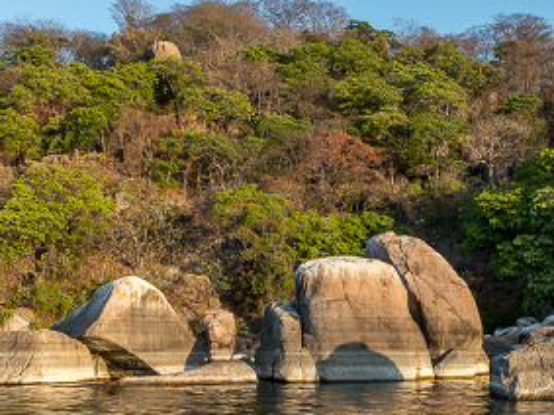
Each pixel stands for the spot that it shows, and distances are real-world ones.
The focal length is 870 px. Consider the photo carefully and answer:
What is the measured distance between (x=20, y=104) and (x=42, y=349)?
31.4 meters

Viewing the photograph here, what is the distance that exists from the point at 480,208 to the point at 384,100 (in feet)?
39.6

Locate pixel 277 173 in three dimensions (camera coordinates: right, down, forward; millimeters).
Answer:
(59, -1790, 45814)

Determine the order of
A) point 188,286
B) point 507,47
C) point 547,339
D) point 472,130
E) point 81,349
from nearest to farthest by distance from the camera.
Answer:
point 547,339, point 81,349, point 188,286, point 472,130, point 507,47

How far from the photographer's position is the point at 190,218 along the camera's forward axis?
43.8 metres

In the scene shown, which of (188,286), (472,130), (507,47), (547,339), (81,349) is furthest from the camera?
(507,47)

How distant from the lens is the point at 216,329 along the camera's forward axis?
30.6m

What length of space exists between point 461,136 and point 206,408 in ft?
110

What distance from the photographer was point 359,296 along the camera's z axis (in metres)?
21.7

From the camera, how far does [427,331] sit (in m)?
23.1

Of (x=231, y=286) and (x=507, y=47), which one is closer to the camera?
(x=231, y=286)

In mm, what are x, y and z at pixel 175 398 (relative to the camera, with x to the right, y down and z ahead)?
(-1990, 3790, 17430)

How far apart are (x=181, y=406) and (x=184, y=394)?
2.53 m

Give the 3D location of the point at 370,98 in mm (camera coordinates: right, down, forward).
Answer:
(5459, -6276, 49910)

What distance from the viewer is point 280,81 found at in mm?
54775

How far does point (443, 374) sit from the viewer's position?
22262 millimetres

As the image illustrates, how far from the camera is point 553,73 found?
5755cm

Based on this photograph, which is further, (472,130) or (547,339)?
(472,130)

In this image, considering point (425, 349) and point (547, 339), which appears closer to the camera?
point (547, 339)

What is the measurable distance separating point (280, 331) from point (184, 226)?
2190 centimetres

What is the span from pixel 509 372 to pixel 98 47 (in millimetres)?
60106

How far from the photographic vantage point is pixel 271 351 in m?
21.9

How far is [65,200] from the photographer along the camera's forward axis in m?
40.6
